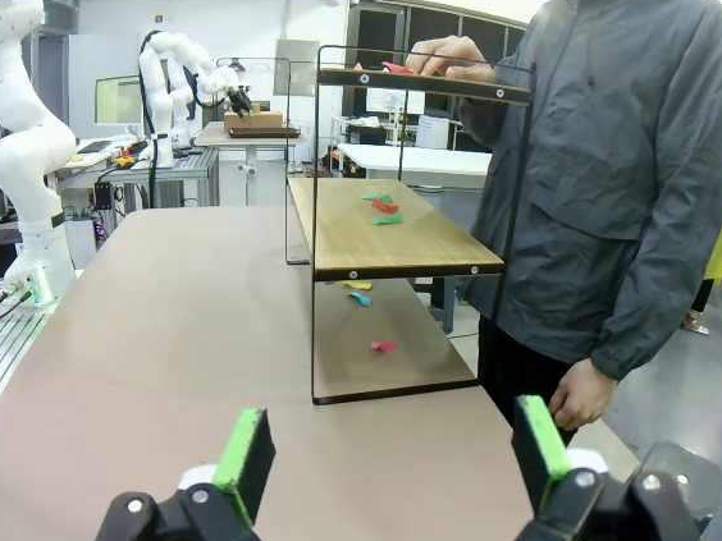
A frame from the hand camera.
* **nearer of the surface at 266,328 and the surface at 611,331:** the surface at 611,331
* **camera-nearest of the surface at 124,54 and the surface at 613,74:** the surface at 613,74
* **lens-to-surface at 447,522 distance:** 35.3 centimetres
